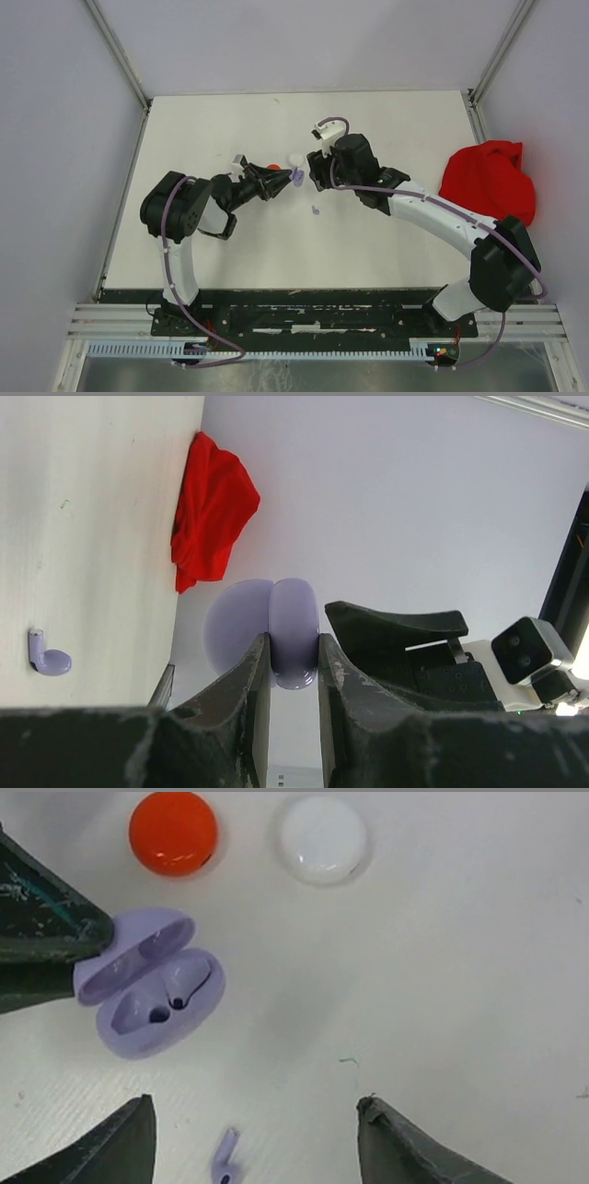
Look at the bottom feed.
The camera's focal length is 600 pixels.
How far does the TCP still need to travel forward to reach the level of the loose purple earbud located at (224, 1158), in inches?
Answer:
Around 3 inches to go.
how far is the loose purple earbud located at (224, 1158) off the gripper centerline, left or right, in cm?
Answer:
Approximately 2 centimetres to the left.
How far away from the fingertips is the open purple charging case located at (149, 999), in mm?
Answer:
The gap is 70 millimetres.
